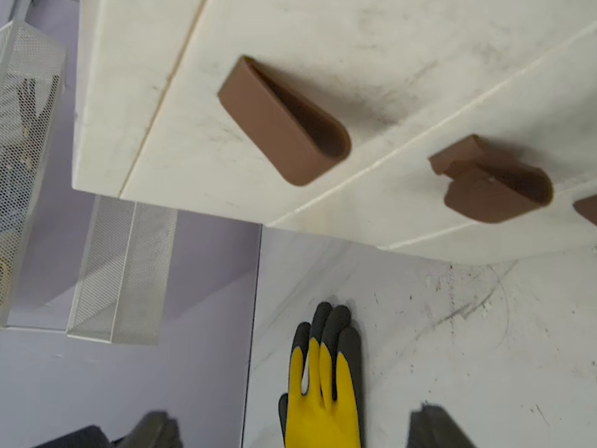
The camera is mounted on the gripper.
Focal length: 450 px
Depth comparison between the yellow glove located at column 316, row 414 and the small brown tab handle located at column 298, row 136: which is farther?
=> The more distant is the yellow glove.
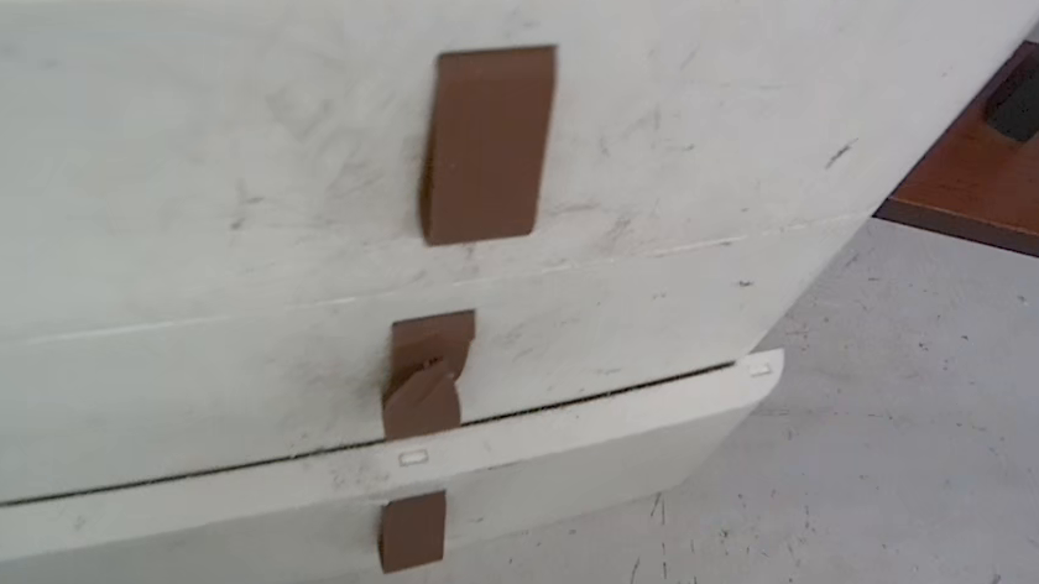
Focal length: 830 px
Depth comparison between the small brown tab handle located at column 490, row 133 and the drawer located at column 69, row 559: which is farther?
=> The more distant is the drawer.
